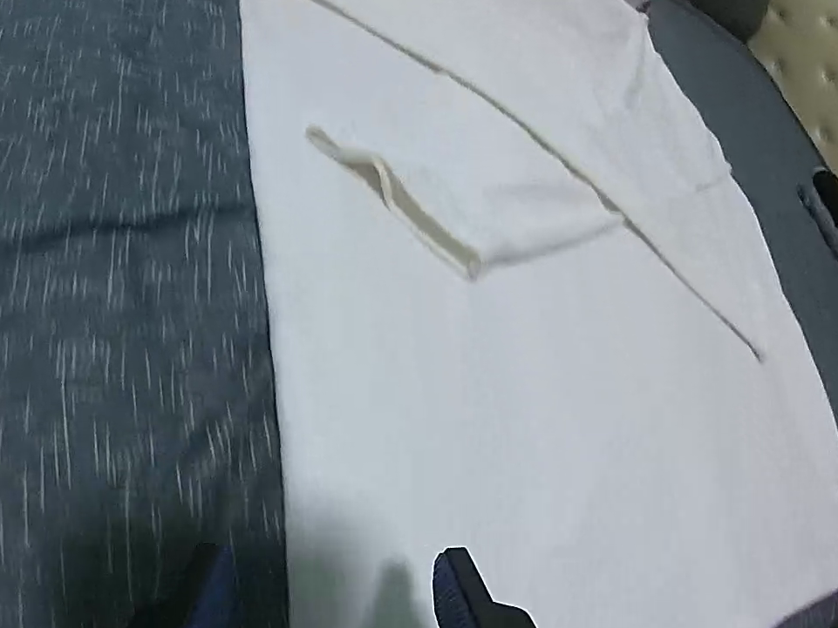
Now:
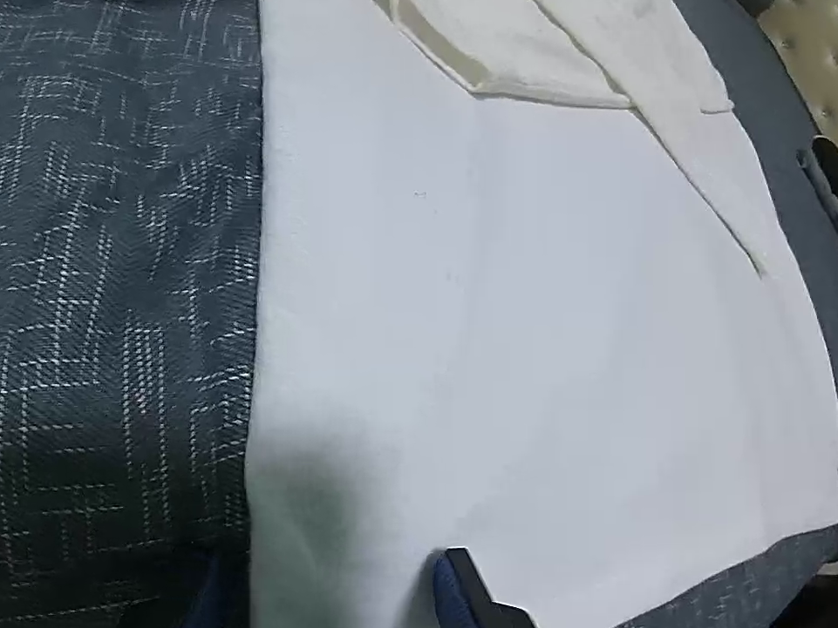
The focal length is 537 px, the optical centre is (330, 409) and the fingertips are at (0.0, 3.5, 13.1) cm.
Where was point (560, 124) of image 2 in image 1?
[554, 274]
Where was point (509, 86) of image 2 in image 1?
[502, 256]
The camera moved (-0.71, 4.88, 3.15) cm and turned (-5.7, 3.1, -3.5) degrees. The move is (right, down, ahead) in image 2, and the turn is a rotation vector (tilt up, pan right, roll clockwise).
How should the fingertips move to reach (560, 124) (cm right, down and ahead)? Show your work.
In image 1: (554, 274)
Lens distortion: too large to triangulate
Depth by eye ≈ 19.4 cm
Right of the camera ≈ 10.0 cm
Down from the camera ≈ -12.4 cm
From the fingertips = (right, down, depth) - fingertips = (10.0, -12.4, 19.4) - (0.0, 3.5, 13.1) = (10.0, -15.9, 6.3) cm
Between the fingers? no
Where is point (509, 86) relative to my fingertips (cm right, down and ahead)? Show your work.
In image 1: (502, 256)
Lens distortion: too large to triangulate
Depth by eye ≈ 18.5 cm
Right of the camera ≈ 7.5 cm
Down from the camera ≈ -13.5 cm
From the fingertips = (right, down, depth) - fingertips = (7.5, -13.5, 18.5) - (0.0, 3.5, 13.1) = (7.5, -17.0, 5.4) cm
Between the fingers? no
